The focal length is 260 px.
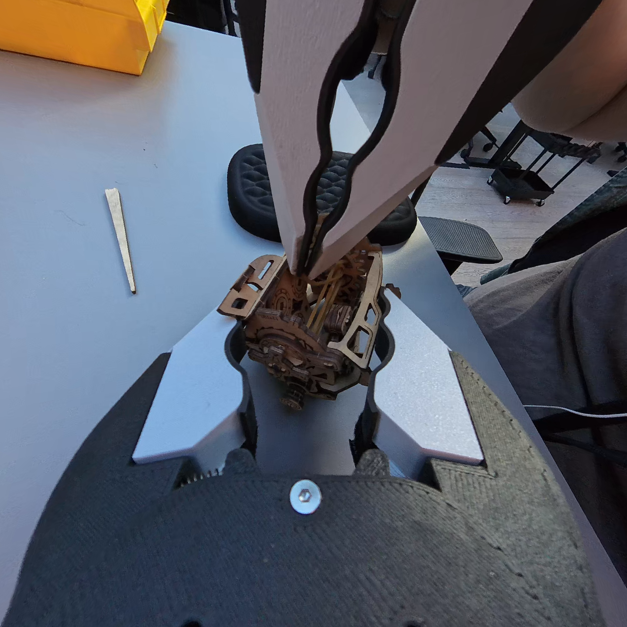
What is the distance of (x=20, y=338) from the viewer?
0.473ft

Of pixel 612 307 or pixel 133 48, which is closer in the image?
pixel 612 307

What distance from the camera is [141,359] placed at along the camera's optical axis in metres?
0.153

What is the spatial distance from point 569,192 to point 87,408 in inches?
123.60

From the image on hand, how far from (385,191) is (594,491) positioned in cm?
26.2

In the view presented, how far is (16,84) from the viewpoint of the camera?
0.255 m

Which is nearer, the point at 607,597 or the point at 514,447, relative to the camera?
the point at 514,447

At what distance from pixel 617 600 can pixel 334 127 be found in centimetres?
47.9

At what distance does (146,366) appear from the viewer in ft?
0.497

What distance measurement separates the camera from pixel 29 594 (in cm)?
4.2

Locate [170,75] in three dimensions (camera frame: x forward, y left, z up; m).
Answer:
(0.331, 0.180, 0.299)

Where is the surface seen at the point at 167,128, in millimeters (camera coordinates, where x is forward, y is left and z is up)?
(272, 151, 191)

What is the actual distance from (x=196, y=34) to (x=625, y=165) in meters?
4.146

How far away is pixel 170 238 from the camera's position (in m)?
0.202

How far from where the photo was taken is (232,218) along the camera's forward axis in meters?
0.228

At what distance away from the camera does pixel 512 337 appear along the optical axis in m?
0.254

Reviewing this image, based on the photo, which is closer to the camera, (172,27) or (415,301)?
(415,301)

